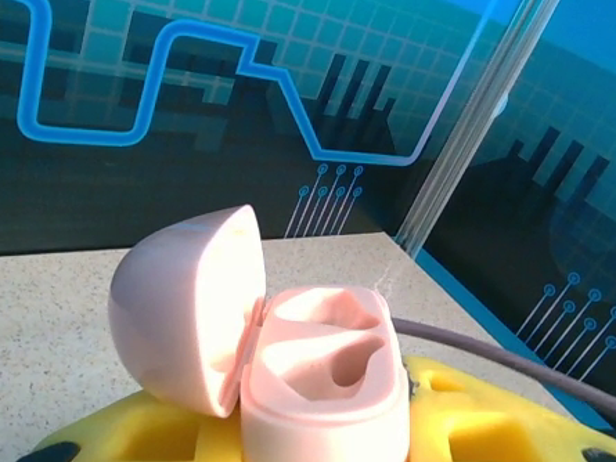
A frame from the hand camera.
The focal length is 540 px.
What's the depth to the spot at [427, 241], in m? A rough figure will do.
Approximately 1.00 metres.

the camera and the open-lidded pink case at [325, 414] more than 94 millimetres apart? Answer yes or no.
No.

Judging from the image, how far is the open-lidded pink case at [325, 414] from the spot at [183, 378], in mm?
Approximately 17 millimetres.

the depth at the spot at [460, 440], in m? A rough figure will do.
Approximately 0.07 metres.

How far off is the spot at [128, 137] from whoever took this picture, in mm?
Approximately 596 millimetres.

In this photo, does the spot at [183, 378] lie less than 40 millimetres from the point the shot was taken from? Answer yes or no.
No.

